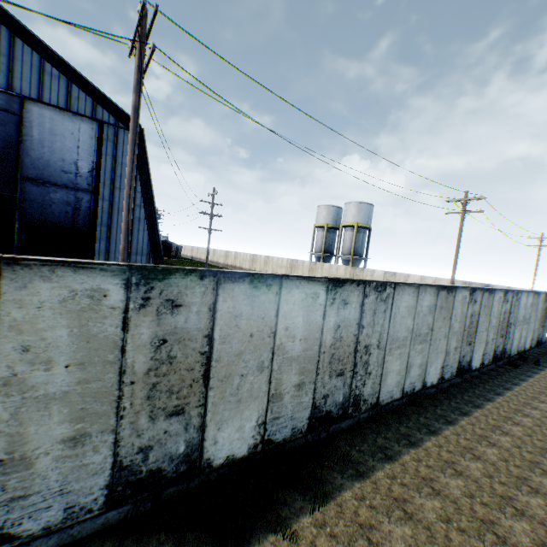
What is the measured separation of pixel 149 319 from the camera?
3.76 meters

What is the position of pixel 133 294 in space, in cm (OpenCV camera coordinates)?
(-184, 28, 360)

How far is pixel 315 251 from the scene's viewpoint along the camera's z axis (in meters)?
44.4

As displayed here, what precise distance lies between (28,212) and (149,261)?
7.20 metres

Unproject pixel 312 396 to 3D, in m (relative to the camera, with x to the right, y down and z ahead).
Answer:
(0.83, 2.61, 5.81)

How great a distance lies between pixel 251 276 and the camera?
4.59m

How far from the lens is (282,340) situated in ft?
16.9

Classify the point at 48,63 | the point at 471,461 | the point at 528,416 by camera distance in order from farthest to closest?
1. the point at 48,63
2. the point at 528,416
3. the point at 471,461

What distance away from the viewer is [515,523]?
4.75 metres

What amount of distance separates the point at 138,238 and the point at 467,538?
68.4 ft

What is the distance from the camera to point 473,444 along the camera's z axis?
6.88 meters

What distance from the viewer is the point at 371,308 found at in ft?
21.7

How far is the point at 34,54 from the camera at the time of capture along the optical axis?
15344 millimetres

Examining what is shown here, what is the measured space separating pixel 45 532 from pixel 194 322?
303cm

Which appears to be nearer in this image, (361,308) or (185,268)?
(185,268)

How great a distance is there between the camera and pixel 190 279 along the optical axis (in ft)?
13.1

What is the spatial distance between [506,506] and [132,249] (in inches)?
830

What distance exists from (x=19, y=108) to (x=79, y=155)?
3.33 metres

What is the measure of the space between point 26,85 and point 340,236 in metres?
34.7

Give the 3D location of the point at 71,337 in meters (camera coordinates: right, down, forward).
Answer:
(-2.42, 0.76, 3.27)

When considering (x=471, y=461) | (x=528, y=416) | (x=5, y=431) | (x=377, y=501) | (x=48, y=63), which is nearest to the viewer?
(x=5, y=431)

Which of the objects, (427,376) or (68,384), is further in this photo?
(427,376)

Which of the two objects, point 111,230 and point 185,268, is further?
point 111,230
